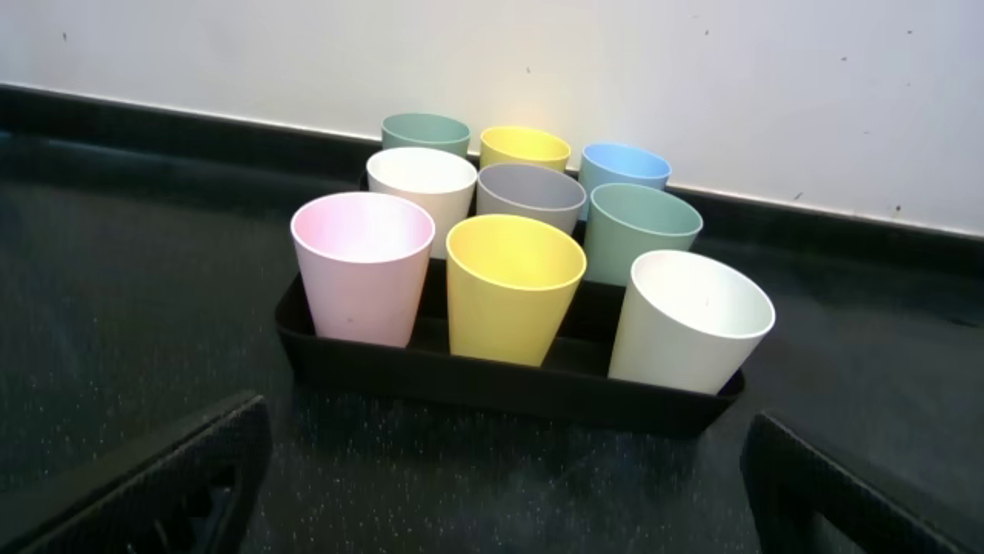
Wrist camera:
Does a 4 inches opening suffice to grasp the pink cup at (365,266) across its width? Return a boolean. true
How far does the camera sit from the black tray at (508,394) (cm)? 27.6 centimetres
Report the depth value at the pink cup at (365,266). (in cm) 24.1 centimetres
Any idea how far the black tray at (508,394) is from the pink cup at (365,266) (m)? 0.106 metres
